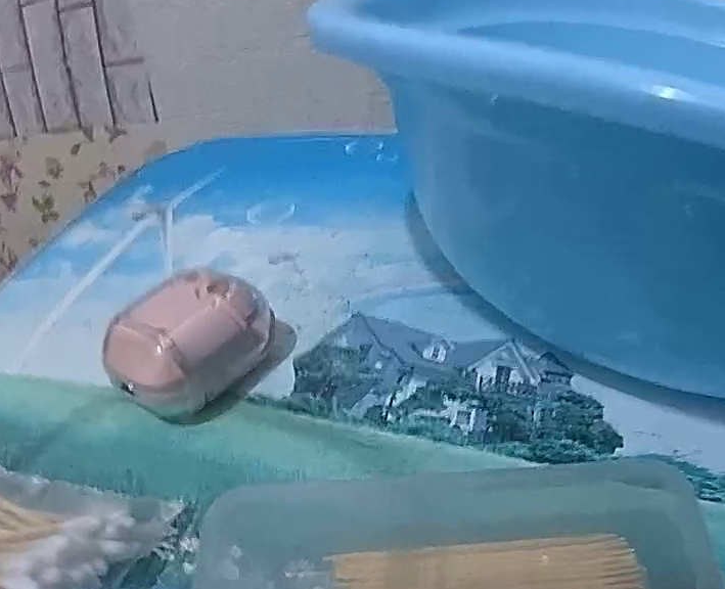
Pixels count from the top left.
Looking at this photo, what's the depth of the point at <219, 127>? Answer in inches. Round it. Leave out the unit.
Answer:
31
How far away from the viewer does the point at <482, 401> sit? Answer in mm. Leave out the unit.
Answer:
167
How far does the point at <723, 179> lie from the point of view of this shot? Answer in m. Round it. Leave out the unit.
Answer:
0.10
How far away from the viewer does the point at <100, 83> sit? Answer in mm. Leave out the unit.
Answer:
802
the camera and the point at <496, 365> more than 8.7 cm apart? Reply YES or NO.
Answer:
YES.
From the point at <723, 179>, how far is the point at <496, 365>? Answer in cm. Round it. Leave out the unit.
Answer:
9
